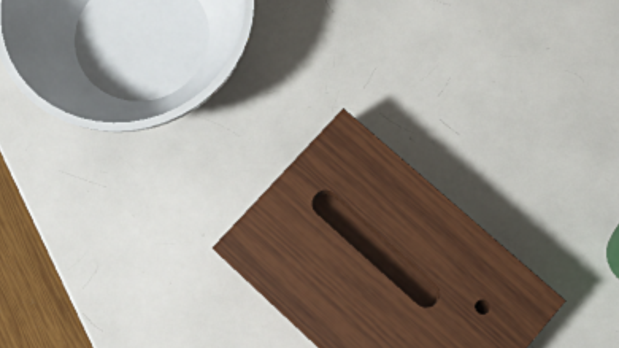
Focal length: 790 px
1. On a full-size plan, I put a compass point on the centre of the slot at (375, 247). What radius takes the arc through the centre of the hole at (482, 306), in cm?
6
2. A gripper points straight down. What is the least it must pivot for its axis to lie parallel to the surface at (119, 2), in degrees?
90
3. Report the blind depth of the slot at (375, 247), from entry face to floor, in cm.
1
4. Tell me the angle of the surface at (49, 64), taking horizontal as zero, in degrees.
54
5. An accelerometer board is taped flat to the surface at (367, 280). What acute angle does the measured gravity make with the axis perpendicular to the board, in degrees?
0
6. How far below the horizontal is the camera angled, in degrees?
78
